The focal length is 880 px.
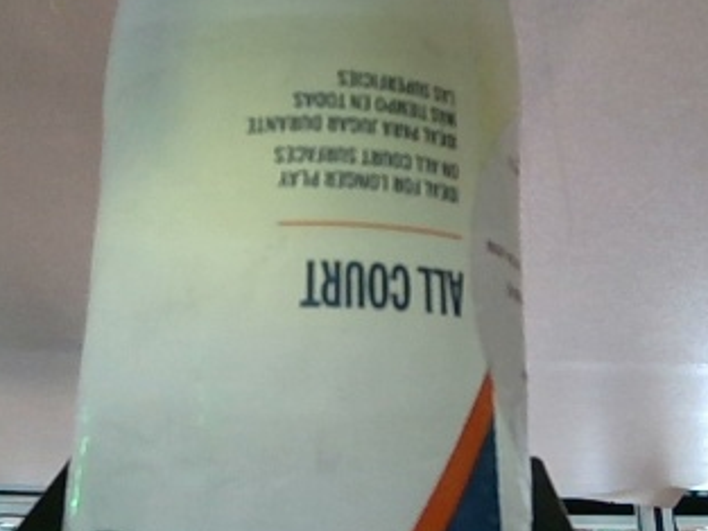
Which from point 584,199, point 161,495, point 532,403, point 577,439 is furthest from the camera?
point 577,439

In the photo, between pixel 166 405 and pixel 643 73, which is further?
pixel 643 73

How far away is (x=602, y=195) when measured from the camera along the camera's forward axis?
27.6cm

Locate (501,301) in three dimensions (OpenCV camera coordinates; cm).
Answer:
(2.2, 0.5, 13.3)

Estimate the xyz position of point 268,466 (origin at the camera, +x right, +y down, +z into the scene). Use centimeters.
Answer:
(-1.1, 2.6, 11.6)

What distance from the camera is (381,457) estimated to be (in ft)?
0.385

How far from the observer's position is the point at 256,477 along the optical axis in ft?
0.380

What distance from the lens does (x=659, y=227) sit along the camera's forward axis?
299 mm

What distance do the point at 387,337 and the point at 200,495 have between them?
32mm

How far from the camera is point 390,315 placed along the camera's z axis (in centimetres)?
12.1

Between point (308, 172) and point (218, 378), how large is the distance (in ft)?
0.101

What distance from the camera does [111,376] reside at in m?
0.126

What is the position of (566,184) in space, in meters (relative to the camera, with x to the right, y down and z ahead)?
(0.066, -0.025, 0.269)

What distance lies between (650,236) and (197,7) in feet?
0.719

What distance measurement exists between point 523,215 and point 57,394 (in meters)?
0.401

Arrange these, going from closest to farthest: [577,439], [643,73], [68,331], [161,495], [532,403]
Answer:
[161,495], [643,73], [68,331], [532,403], [577,439]

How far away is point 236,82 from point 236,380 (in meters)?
0.043

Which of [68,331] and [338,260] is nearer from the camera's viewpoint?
[338,260]

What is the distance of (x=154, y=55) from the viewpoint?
13.5 cm

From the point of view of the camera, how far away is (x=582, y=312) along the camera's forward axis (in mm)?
395

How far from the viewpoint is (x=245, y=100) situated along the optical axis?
4.97 inches

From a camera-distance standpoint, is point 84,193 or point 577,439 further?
point 577,439

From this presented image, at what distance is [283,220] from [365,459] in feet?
0.111
